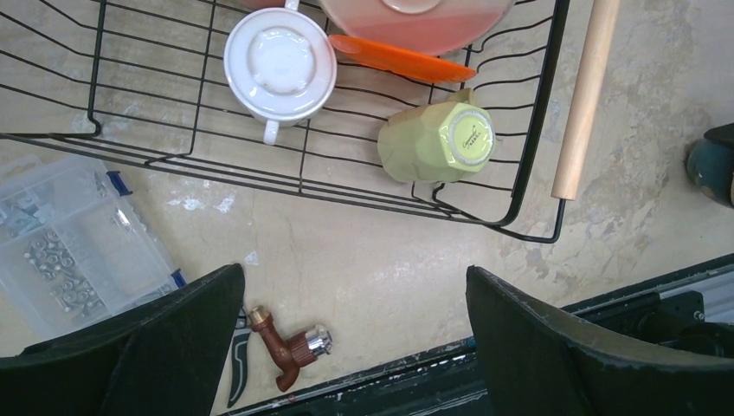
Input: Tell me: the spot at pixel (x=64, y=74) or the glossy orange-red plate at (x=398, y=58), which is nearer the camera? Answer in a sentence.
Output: That would be the glossy orange-red plate at (x=398, y=58).
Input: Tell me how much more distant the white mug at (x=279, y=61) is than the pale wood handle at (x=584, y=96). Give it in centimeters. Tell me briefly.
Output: by 6.6 centimeters
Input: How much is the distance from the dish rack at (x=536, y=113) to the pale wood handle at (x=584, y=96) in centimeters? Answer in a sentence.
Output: I'd say 5.0 centimeters.
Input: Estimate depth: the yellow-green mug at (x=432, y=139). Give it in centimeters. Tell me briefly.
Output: Roughly 32.7 centimeters.
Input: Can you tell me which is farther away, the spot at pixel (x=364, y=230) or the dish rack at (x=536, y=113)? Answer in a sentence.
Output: The spot at pixel (x=364, y=230) lies farther out.
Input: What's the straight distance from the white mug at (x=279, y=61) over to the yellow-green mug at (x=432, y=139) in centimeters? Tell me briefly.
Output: Approximately 16.1 centimeters.
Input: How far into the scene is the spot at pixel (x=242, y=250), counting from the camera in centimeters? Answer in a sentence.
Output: The depth is 43.7 centimeters.
